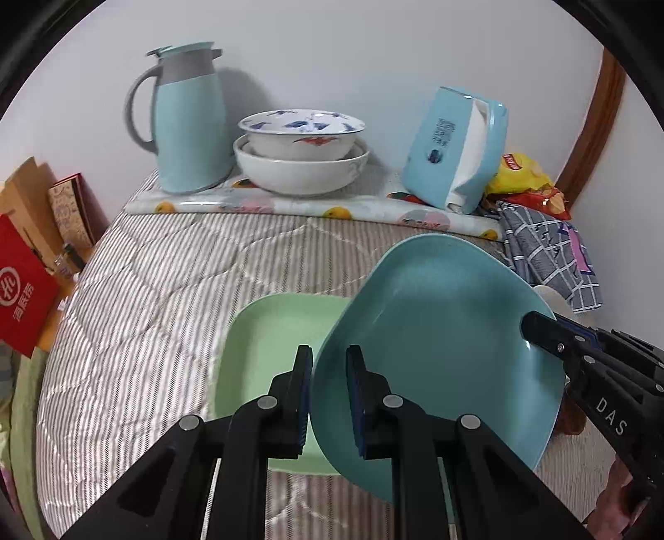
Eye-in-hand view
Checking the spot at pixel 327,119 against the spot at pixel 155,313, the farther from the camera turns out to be the spot at pixel 327,119.
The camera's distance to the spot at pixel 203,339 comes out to 0.216 m.
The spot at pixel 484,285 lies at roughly 0.139 m from the camera.
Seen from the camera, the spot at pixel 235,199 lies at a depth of 0.308 m.
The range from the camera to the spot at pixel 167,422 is 0.165 m.
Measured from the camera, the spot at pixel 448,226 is 0.331 m away.
